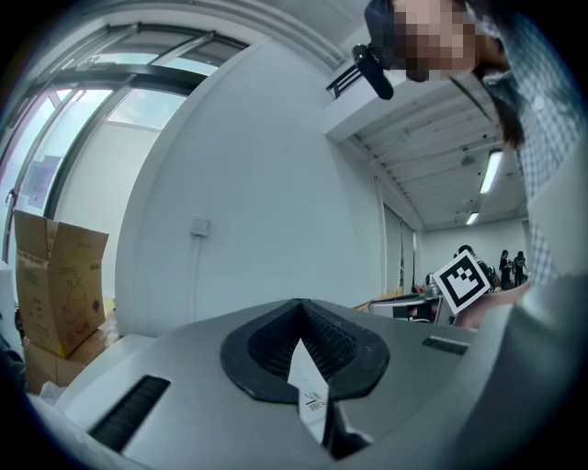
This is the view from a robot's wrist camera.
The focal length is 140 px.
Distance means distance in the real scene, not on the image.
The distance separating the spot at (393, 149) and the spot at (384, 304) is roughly 224.7 cm.
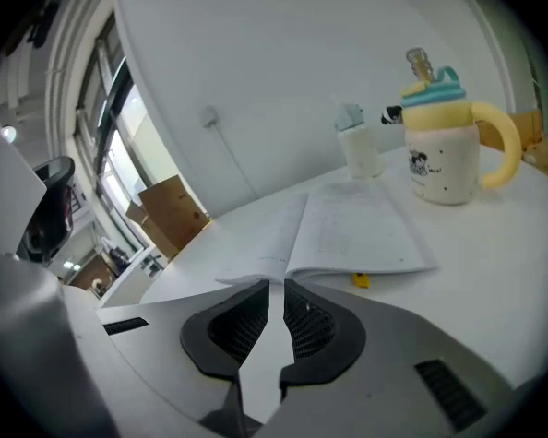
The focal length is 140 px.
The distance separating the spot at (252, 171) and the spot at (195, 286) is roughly 56.7 cm.
